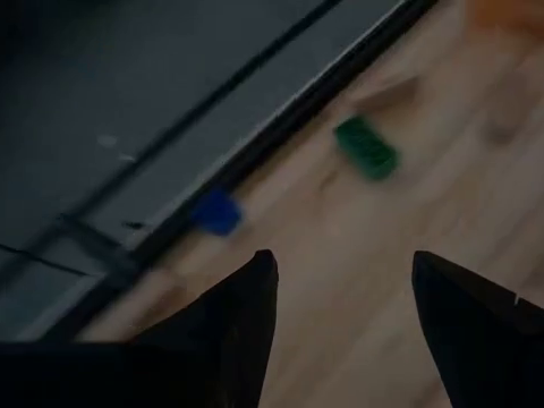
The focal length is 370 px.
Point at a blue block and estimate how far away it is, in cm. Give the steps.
Position in the image: (218, 212)
Endpoints: (199, 200), (235, 226)
Size in pixels = √((235 - 199)² + (226 - 200)²) = 44 px
Real size ≈ 4.0 cm
Distance from the camera = focal length · real size / size in pixels = 370 · 4.0 / 44 = 33.6 cm
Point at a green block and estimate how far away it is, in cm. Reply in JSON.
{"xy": [365, 147], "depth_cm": 33.7}
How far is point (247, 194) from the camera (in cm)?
35.8
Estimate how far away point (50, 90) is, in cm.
183.1
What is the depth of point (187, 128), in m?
1.559
